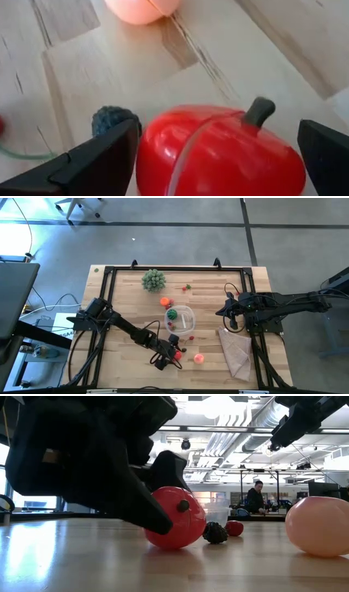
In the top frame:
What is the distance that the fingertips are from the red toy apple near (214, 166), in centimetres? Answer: about 3.4 cm
